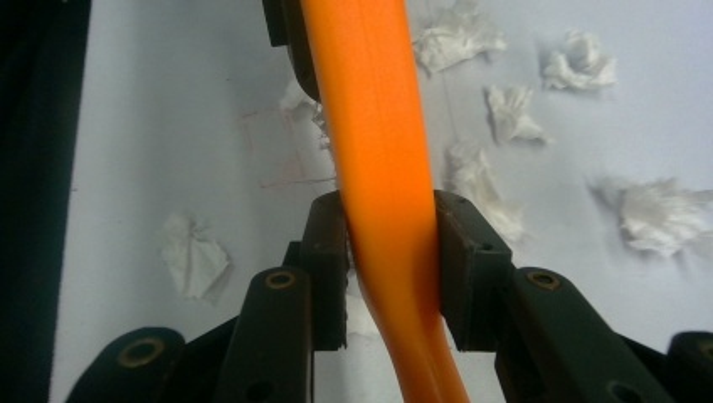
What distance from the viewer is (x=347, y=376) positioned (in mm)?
166

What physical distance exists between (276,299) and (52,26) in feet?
0.767

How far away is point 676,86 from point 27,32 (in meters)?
0.384

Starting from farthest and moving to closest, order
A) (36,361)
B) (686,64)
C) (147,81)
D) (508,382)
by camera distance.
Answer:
(686,64) → (147,81) → (36,361) → (508,382)

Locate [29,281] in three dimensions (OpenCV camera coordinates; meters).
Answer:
(-0.147, 0.036, 0.164)

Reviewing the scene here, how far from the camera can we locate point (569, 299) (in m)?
0.064

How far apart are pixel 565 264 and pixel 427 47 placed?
144 millimetres

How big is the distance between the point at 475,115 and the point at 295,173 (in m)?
0.109

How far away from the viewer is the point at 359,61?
8.0cm

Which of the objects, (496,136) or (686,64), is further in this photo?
(686,64)

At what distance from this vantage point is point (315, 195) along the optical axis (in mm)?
189

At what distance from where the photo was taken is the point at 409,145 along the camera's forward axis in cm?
8.4

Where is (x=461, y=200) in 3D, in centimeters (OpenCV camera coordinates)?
(2.8, 0.0, 9.8)

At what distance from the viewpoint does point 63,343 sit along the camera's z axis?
0.158 m

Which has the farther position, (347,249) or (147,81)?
(147,81)

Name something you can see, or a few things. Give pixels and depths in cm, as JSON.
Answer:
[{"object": "grip point", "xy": [392, 244], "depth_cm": 8.8}, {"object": "narrower orange stem", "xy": [379, 126], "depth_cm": 8.3}]

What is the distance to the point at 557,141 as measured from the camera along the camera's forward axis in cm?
21.2

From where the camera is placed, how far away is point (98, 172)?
18.1 centimetres
